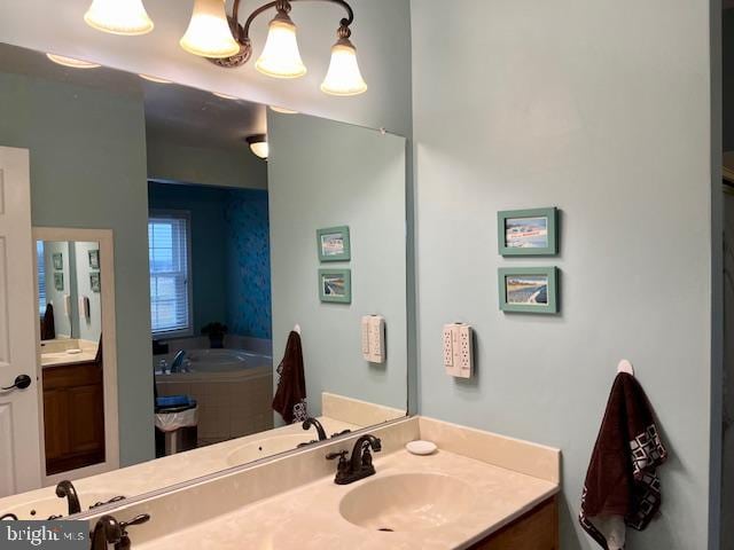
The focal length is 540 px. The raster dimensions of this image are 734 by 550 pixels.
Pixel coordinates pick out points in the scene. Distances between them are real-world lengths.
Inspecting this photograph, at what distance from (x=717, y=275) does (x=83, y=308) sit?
5.24ft

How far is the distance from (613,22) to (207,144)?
47.5 inches

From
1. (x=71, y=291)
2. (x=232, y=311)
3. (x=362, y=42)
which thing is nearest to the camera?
(x=71, y=291)

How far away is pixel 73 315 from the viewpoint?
1266 millimetres

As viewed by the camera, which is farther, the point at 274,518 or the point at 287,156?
the point at 287,156

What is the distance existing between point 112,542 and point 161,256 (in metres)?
0.69

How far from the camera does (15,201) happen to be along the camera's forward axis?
1188 mm

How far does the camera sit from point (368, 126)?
6.40 feet

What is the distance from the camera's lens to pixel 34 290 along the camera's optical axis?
1.20 meters

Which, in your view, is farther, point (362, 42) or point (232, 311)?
point (362, 42)

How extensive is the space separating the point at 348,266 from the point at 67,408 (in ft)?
3.29

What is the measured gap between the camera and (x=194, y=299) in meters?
1.51

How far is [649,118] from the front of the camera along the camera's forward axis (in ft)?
4.81

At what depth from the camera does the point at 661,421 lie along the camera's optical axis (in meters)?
1.46

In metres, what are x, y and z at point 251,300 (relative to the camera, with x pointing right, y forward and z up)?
(-0.36, 1.66, -0.08)

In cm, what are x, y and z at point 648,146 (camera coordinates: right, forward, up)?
(77, 147, 35)

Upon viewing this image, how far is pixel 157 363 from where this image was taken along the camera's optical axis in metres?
1.45

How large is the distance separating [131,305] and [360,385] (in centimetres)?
89

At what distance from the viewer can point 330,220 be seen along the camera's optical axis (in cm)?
192

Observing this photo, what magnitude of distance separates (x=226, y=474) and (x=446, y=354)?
0.85 metres

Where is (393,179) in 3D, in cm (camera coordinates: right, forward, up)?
(10, 204, 36)

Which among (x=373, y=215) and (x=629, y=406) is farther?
(x=373, y=215)

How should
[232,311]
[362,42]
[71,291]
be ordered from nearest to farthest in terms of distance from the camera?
[71,291] → [232,311] → [362,42]
